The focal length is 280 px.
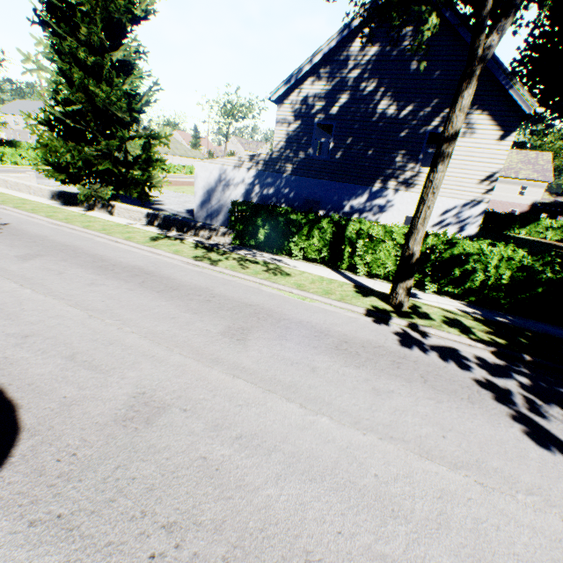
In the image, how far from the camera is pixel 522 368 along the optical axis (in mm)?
6930

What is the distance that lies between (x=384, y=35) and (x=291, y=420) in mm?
14735

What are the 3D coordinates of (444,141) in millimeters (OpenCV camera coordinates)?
(4246, -3651, 7324)

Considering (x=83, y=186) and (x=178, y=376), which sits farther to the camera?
(x=83, y=186)

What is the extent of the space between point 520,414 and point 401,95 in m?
12.3

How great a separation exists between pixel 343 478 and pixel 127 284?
7516mm

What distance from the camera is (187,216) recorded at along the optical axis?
18.8 meters

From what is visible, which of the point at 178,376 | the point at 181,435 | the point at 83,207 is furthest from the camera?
the point at 83,207

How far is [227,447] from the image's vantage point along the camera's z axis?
13.1 ft

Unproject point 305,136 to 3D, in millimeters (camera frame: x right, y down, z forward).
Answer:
(1195, -7149, 13906)

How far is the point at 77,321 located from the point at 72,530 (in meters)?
4.49

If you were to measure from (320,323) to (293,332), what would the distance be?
1.02m

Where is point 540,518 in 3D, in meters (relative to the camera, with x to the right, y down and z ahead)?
(3.35, 3.07, 3.64)

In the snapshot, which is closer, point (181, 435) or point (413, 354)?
point (181, 435)

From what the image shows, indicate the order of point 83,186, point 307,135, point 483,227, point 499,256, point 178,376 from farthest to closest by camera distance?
point 483,227 > point 83,186 > point 307,135 > point 499,256 > point 178,376

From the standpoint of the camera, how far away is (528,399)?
5.82 metres

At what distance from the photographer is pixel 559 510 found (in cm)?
377

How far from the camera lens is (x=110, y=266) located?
9477 mm

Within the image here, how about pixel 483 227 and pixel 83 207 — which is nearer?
pixel 83 207

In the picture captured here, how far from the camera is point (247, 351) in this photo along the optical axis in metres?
6.11

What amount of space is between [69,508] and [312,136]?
14843 millimetres

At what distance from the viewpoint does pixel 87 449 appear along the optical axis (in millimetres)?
3732

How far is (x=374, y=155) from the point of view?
42.5 ft
